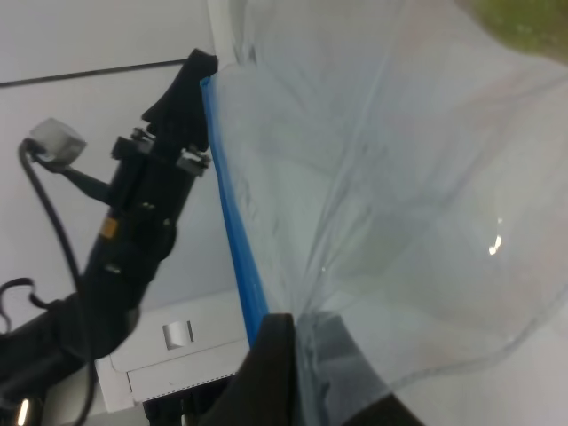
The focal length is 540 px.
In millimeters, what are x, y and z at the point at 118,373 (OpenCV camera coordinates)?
(-510, 486, 1661)

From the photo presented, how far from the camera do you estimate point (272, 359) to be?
9.4 centimetres

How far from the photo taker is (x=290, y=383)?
0.088 m

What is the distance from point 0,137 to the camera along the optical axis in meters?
0.604

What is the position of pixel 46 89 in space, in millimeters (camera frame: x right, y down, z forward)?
(-260, -136, 594)

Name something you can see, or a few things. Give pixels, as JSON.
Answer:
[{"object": "strip", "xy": [232, 231]}]

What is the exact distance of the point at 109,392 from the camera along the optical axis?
167.3cm

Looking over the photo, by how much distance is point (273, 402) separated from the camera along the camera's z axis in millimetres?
82

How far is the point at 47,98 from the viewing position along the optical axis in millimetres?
598

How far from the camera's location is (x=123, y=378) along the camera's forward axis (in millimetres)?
1673

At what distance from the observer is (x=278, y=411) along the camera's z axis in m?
0.080
